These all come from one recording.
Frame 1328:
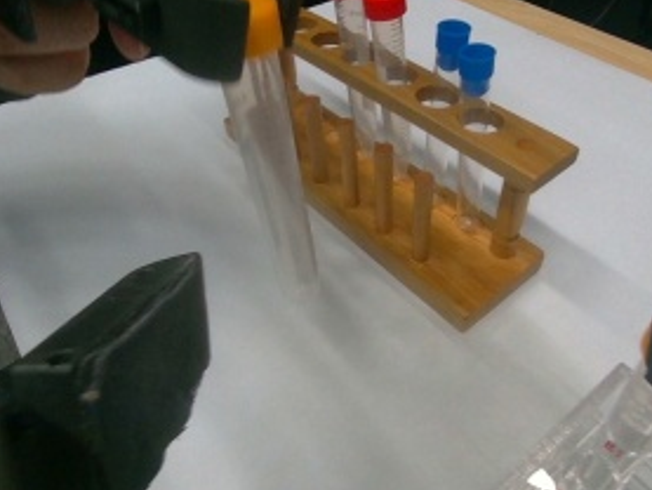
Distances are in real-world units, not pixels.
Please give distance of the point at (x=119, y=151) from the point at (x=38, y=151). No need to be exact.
6 cm.
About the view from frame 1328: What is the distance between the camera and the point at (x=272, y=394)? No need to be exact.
25 cm.
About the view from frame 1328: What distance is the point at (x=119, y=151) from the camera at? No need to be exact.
40 cm.
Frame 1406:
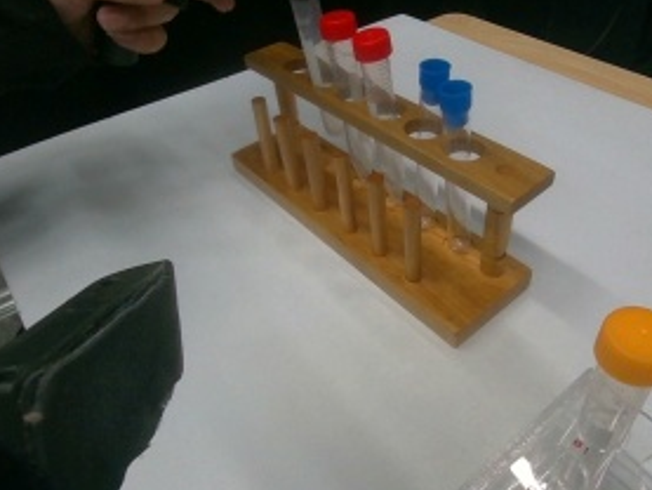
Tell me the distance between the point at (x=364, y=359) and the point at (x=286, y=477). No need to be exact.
7 cm.
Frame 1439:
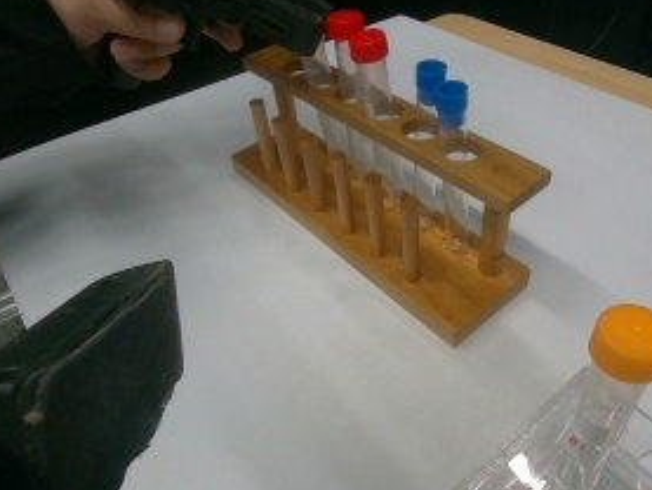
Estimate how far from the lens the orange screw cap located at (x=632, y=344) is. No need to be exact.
13 cm.
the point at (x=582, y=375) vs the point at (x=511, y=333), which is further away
The point at (x=511, y=333).
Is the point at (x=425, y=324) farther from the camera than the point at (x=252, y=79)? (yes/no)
No.
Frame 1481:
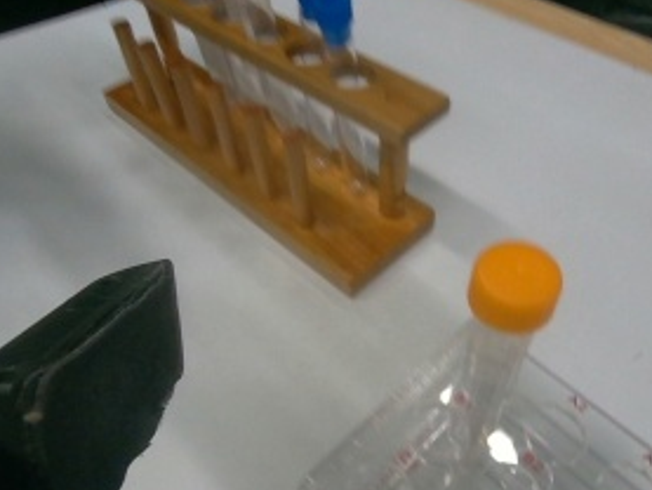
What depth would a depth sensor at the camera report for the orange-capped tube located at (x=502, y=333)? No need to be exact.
12 cm.
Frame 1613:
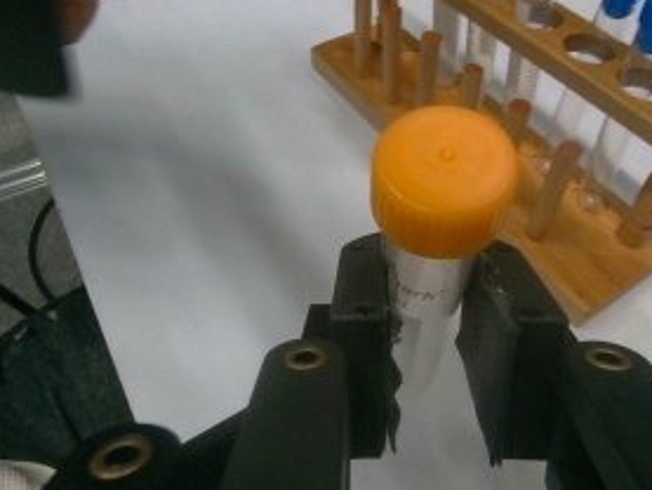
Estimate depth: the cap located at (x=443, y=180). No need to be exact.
5 cm.
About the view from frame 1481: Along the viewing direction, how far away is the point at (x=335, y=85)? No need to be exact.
24 cm.
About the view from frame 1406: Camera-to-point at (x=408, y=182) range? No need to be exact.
34 cm.
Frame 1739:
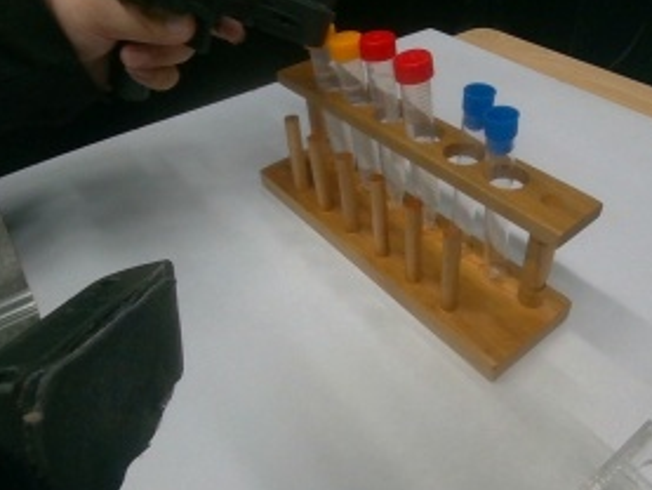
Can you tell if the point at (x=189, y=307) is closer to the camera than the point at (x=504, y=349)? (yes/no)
No.
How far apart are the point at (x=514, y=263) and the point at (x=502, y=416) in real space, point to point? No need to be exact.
10 cm.
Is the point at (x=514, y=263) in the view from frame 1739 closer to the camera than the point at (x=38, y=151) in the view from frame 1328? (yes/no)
Yes.
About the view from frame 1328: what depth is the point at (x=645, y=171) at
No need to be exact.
34 cm.
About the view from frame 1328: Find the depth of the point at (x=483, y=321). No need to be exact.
27 cm.
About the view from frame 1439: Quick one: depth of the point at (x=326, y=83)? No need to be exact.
34 cm.
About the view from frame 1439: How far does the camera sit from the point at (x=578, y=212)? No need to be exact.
35 cm.
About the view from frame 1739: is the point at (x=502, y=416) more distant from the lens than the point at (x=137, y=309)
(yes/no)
Yes.
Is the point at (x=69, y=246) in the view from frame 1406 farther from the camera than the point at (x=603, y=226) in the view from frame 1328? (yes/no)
Yes.
